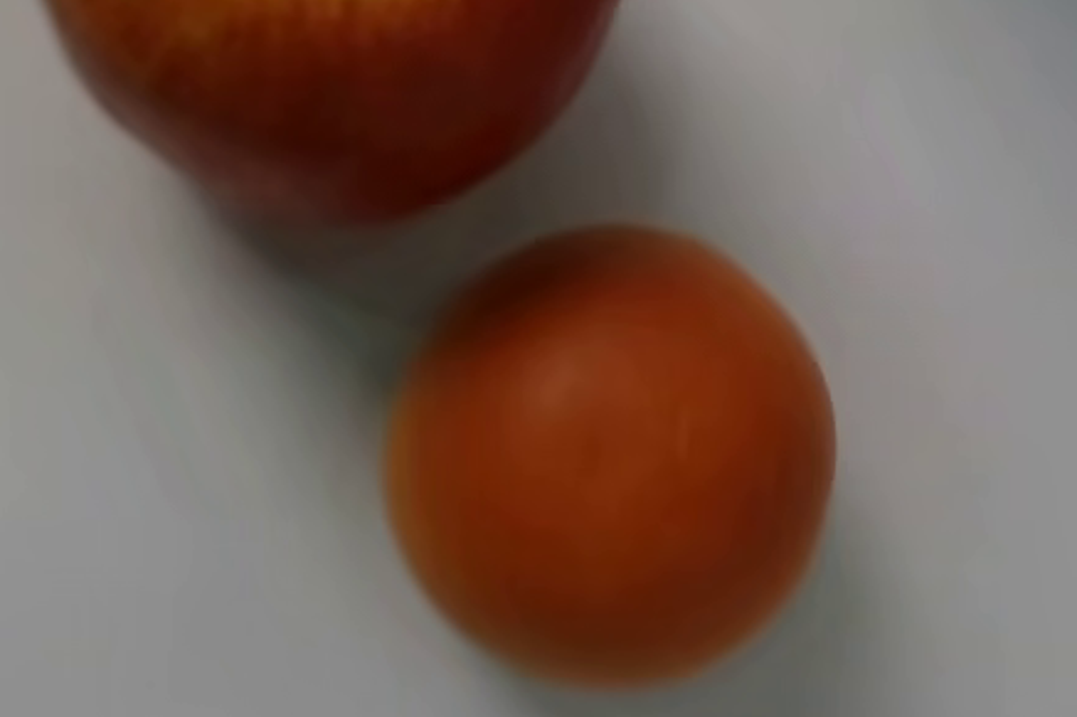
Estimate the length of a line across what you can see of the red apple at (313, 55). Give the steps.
Physical span ≈ 6.3 cm
Endpoints: (72, 55), (595, 55)
Span in the image = 595 − 72 = 523 px
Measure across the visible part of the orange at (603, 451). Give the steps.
Physical span ≈ 6.2 cm
Endpoints: (453, 310), (773, 610)
Span in the image = √((773 − 453)² + (610 − 310)²) = 439 px
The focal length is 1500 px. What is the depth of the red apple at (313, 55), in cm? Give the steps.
Distance from the camera = focal length × physical span ÷ span in the image = 1500 × 6.3 ÷ 523 = 18.1 cm
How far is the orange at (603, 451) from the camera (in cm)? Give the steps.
Distance from the camera = focal length × physical span ÷ span in the image = 1500 × 6.2 ÷ 439 = 21.2 cm
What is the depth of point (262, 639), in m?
0.24
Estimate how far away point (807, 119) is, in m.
0.25
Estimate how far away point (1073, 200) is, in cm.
25.7
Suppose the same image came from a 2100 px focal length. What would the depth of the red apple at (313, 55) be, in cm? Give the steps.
Distance from the camera = focal length × physical span ÷ span in the image = 2100 × 6.3 ÷ 523 = 25.3 cm
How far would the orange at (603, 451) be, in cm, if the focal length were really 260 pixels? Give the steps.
Distance from the camera = focal length × physical span ÷ span in the image = 260 × 6.2 ÷ 439 = 3.7 cm
